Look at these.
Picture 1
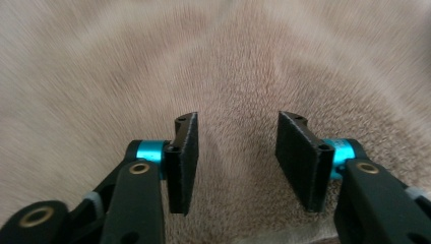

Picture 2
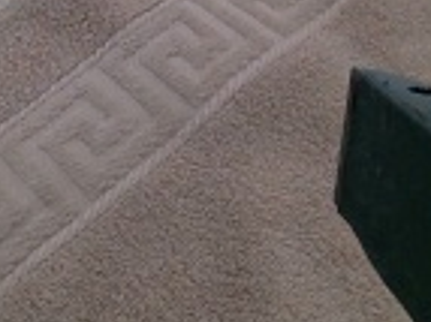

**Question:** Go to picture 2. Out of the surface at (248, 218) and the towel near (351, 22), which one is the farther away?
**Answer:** towel near (351, 22)

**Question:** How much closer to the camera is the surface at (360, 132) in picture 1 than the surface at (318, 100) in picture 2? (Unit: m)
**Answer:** 0.092

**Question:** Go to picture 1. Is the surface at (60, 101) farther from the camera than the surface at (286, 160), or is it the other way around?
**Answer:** surface at (60, 101)

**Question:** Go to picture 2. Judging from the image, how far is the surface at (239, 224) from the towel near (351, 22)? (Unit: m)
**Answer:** 0.097

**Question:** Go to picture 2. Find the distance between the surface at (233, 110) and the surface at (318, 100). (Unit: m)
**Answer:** 0.030

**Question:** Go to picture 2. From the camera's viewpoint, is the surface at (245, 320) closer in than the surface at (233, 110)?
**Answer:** yes

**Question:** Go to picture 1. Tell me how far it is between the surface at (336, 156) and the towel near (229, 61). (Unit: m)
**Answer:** 0.122

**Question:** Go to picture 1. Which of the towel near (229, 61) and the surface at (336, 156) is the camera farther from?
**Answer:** towel near (229, 61)

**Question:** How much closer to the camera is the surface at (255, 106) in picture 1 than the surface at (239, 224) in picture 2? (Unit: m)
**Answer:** 0.053

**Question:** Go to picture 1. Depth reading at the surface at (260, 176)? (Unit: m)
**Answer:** 0.128

